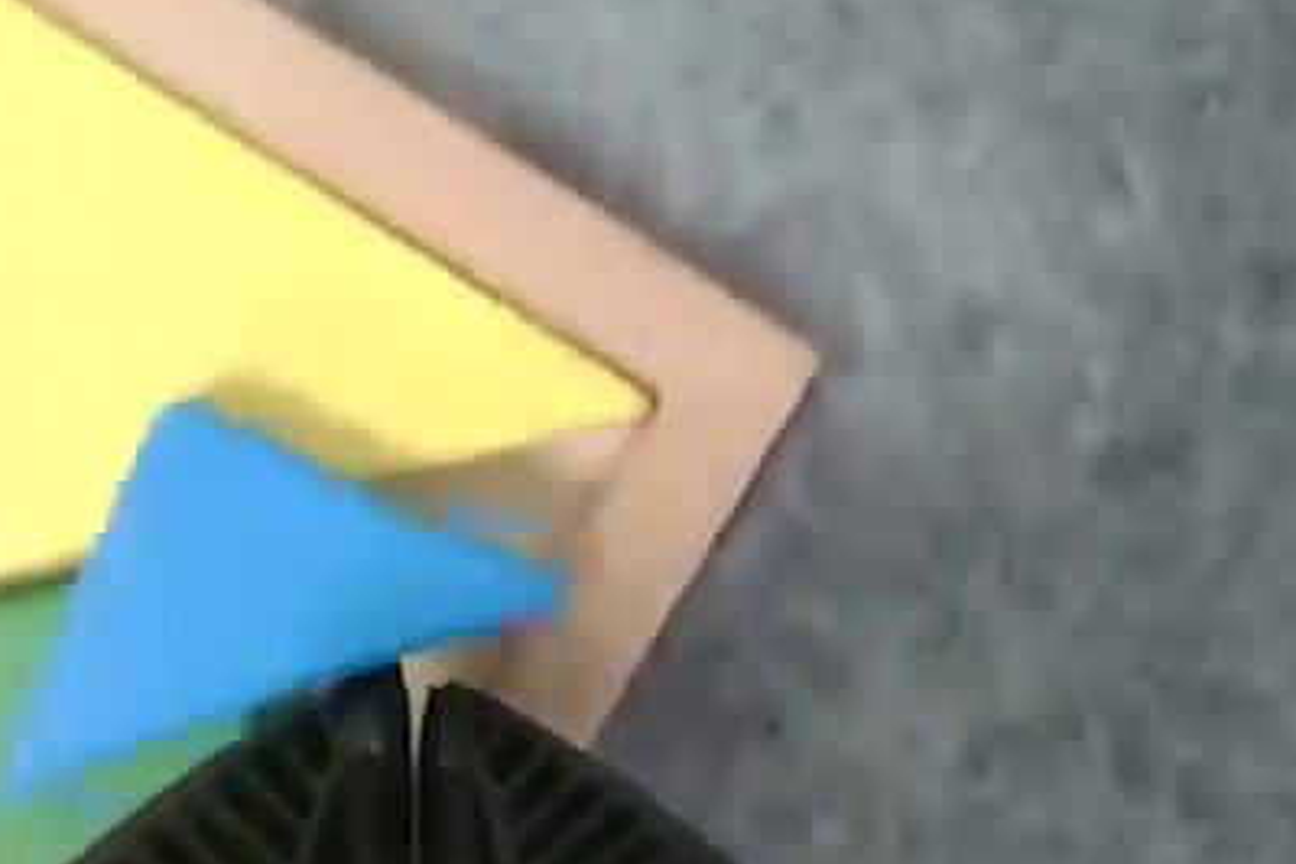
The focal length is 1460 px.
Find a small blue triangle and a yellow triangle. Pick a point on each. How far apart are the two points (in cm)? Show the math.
Small blue triangle: pixel (258, 579), depth ~ 11.5 cm
Yellow triangle: pixel (11, 251), depth ~ 11.5 cm
Gap across the image ~ 3.2 cm
Depth gap = 11.5 - 11.5 = 0.0 cm
Straight-line distance = sqrt(gap across the image**2 + depth gap**2) = sqrt(3.2**2 + 0.0**2) = 3.2 cm
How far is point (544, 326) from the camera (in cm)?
12.1
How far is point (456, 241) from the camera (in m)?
0.119
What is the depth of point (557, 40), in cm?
12.6
